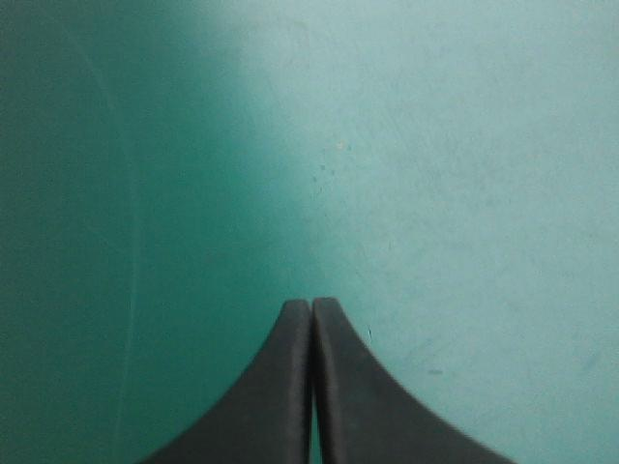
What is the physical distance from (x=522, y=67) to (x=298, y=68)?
7.62 inches

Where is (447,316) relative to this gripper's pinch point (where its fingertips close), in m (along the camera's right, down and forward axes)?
(0.097, 0.044, 0.216)

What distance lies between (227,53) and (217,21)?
0.04m

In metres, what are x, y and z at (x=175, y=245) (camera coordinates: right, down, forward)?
(-0.106, 0.030, 0.391)

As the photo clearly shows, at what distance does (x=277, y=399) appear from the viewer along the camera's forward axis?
0.07 meters

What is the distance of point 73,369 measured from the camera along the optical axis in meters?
0.36

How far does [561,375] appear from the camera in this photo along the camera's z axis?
1.017ft

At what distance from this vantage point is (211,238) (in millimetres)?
388

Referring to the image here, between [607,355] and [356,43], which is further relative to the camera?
[356,43]

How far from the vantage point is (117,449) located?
33.4cm

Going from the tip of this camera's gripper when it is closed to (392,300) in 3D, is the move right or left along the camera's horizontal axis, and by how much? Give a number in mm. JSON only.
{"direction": "right", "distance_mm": 61}

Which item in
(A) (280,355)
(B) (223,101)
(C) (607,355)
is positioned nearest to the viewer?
(A) (280,355)

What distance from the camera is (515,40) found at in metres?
0.42

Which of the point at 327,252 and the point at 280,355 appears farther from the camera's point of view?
the point at 327,252

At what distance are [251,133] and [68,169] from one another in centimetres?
17.2

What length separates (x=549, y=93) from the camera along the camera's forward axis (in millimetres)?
393

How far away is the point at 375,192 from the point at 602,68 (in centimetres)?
21.3

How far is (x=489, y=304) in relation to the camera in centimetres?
33.5

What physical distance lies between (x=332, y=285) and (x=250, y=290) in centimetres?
6.3

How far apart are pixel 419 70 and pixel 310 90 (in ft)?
0.32

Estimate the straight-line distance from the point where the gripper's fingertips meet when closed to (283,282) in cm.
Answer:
24.6

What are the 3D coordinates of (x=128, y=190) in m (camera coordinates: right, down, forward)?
(-0.155, -0.015, 0.419)

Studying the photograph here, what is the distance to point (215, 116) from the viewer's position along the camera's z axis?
17.23 inches

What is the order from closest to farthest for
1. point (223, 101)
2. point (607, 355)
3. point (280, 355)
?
point (280, 355) < point (607, 355) < point (223, 101)

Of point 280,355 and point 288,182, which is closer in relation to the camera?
point 280,355

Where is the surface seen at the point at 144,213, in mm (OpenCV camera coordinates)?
(-137, 4, 408)

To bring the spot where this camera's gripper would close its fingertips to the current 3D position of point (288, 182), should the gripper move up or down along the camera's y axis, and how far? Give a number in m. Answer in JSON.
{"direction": "up", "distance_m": 0.053}
